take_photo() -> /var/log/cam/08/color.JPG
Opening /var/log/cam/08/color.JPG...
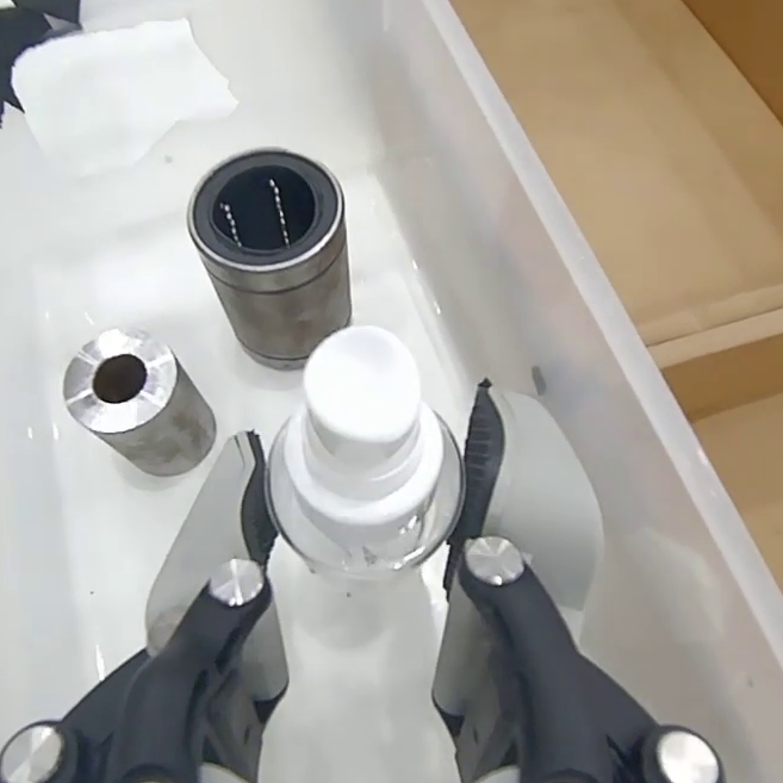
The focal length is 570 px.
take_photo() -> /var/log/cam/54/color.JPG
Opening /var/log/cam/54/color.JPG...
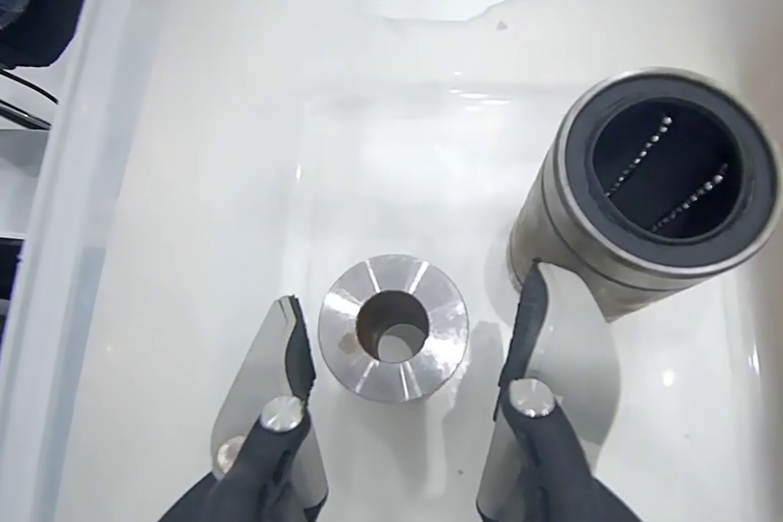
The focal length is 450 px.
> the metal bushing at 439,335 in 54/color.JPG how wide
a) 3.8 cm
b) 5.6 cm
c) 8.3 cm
a
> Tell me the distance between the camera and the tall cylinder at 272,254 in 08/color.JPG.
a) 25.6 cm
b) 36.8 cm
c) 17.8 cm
c
